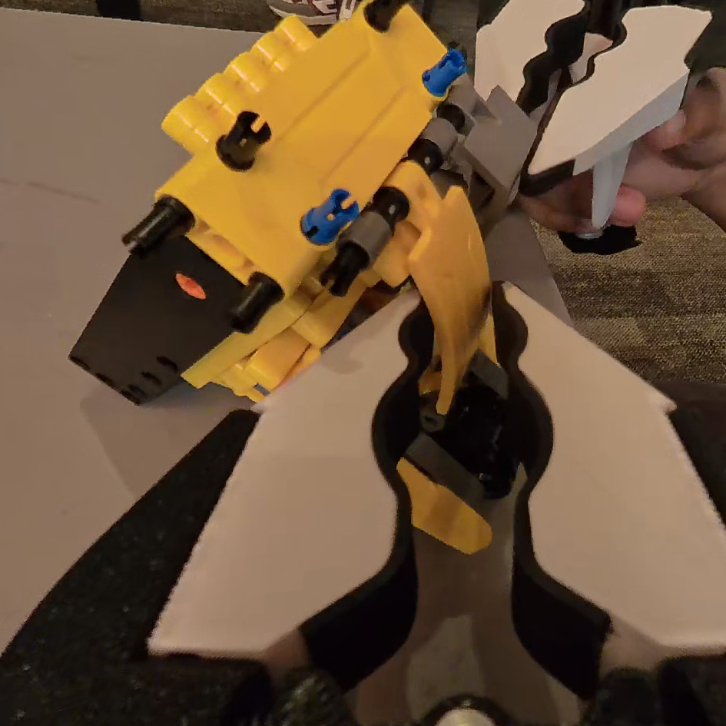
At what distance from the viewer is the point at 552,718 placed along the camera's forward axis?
0.16m

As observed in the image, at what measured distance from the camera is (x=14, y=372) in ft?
0.69

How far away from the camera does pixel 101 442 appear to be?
0.647 feet

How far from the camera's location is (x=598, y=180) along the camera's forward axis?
0.595 feet

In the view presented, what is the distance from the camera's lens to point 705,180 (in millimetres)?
268

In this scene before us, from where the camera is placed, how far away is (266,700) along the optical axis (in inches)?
2.60

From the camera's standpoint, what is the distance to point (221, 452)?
3.63 inches
